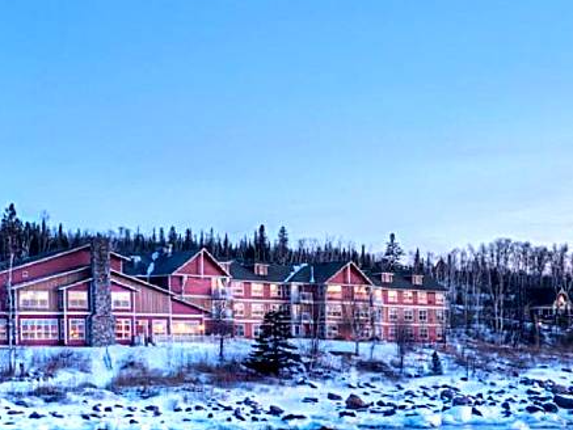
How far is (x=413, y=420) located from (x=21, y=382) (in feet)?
66.2

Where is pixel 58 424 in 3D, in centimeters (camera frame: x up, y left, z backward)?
(-864, 944, -3891)

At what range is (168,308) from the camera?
63.7 m

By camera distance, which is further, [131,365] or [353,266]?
[353,266]

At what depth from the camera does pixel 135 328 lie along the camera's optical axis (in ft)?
203

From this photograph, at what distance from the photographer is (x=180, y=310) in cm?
6455

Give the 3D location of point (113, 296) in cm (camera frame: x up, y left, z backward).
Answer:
(-525, 1101, -6073)

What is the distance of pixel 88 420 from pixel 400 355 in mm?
27302

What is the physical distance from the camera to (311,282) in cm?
7740

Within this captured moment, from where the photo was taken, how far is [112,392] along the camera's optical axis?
157 ft

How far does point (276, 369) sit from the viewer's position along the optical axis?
5465 centimetres

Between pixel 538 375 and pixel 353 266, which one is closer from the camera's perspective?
pixel 538 375

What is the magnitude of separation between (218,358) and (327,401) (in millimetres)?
11098

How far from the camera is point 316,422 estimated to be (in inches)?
1620

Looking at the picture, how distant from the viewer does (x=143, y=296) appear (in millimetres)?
62635

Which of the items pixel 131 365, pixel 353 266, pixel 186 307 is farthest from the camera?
pixel 353 266

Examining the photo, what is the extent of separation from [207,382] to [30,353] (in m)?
11.3

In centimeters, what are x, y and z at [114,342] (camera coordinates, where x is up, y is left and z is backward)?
(-808, 1083, -5991)

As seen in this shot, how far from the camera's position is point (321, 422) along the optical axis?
41010 mm

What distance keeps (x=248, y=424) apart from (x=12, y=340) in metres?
22.3

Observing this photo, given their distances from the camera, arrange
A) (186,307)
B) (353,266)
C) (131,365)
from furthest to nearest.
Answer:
(353,266)
(186,307)
(131,365)

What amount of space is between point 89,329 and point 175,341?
19.4ft

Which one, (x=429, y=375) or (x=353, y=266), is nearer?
(x=429, y=375)
